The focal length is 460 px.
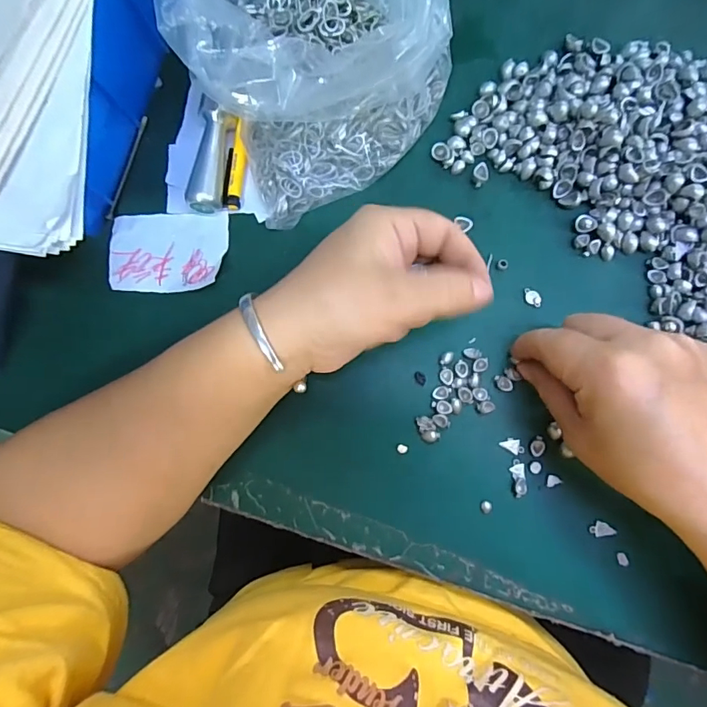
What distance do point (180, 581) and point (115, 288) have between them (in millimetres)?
289

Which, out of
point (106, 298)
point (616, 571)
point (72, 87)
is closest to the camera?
point (72, 87)

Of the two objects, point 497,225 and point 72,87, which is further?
point 497,225

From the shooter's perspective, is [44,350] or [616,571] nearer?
[616,571]

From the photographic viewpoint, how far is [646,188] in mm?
269

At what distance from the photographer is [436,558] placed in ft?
0.875

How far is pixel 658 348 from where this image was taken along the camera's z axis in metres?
0.197

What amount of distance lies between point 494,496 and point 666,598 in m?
0.106

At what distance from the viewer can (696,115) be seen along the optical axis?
26.6 centimetres

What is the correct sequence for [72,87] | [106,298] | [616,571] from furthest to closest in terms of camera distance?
[106,298] > [616,571] > [72,87]

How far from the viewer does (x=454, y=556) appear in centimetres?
26.6

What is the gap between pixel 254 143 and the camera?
294 millimetres

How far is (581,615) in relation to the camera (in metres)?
0.257

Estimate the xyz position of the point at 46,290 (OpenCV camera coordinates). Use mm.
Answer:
(-197, -40, 299)

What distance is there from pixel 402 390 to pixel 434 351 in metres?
0.030

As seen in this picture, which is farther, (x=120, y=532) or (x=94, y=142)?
(x=94, y=142)

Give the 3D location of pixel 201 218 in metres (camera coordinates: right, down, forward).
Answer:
(-0.098, -0.088, 0.299)

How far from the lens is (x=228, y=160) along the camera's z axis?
0.971 feet

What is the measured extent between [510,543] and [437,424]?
79mm

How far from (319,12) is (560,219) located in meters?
0.189

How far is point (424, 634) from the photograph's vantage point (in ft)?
0.710

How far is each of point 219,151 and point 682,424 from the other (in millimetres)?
288

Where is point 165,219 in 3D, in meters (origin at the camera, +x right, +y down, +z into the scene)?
(-0.122, -0.087, 0.300)
